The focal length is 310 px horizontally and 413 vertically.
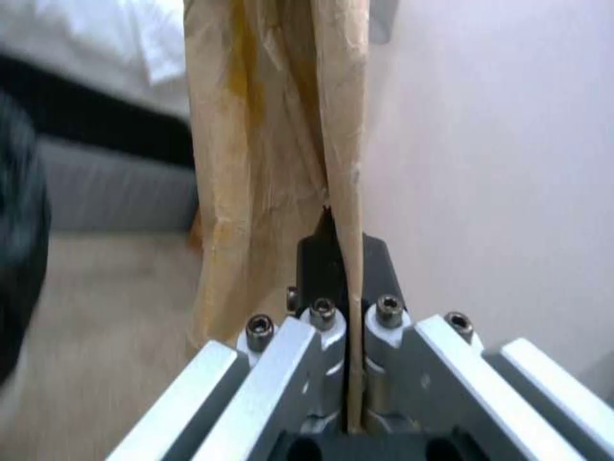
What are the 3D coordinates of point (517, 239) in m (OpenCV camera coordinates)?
(0.633, 0.016, 0.930)

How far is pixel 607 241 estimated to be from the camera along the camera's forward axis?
0.83 m

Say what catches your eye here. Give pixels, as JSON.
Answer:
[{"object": "tan paper bag", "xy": [275, 129]}]

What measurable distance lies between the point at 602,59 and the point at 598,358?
616mm

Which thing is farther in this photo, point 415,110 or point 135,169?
point 415,110

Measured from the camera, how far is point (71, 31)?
65.0 centimetres

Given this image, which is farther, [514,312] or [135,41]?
[514,312]

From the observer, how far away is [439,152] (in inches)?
41.27

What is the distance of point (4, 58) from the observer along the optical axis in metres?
0.61

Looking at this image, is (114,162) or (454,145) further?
(454,145)

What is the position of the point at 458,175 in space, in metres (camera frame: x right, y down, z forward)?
(0.497, -0.139, 1.017)

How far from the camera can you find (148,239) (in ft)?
3.30

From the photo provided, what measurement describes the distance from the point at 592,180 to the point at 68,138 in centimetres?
138.7

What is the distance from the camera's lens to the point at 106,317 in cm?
69.5

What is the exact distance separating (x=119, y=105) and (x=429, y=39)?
999 mm

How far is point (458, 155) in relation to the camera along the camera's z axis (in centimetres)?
102.0

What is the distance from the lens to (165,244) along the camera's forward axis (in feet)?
3.40

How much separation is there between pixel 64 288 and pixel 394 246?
0.95 meters
